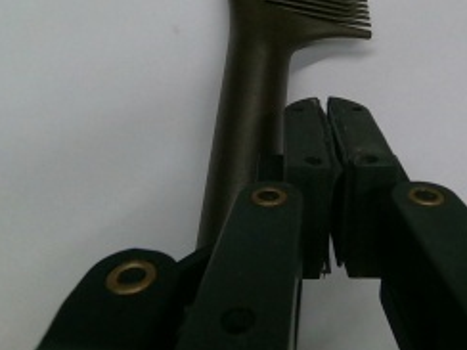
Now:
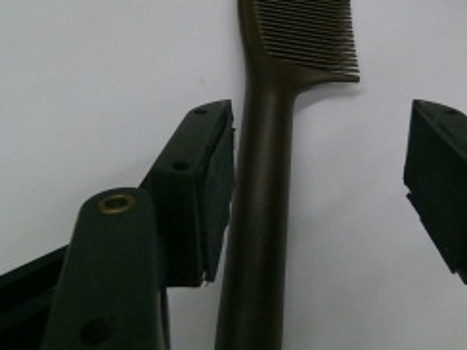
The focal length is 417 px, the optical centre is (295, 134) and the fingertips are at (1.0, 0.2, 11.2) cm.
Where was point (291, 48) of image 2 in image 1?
out of view
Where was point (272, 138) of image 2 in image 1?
[261, 102]
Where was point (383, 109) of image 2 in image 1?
[396, 74]
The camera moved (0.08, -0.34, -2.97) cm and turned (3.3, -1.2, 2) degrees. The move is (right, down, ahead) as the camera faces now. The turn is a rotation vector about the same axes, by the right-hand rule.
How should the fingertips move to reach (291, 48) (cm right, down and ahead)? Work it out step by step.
Same point in image 1: out of view, so can't triangulate
Estimated depth ≈ 16.8 cm
Right of the camera = (x - centre x) * depth / focal length = (291 - 295) * 16.8 / 417 = -0.2 cm
Down from the camera = (y - centre y) * depth / focal length = (48 - 134) * 16.8 / 417 = -3.5 cm
From the fingertips = (right, down, depth) - fingertips = (-0.2, -3.5, 16.8) - (1.0, 0.2, 11.2) = (-1.2, -3.7, 5.6) cm
Would closing now pinch that exact spot? no
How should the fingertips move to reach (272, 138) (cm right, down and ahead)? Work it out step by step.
Same point in image 1: (261, 102)
Lens distortion: small
Corrected for the turn = (261, 102) rotated by (-3.3, 1.2, -2) degrees = (269, 127)
Parallax in y = 127 - 138 = -11 px
Pixels from centre = 127 - 134 = -7 px
Depth = (focal length * move down - pixels from centre * move ahead) / parallax = (417 * (-0.34) - (-7) * (-2.97)) / (-11) = (-141.78 - 20.79) / (-11) = -162.57 / (-11) = 14.8 cm
Right of the camera = (x - centre x) * depth / focal length = (272 - 295) * 14.8 / 417 = -0.8 cm
Down from the camera = (y - centre y) * depth / focal length = (138 - 134) * 14.8 / 417 = 0.1 cm
From the fingertips = (right, down, depth) - fingertips = (-0.8, 0.1, 14.8) - (1.0, 0.2, 11.2) = (-1.8, -0.1, 3.6) cm
Would closing now pinch that exact spot? no
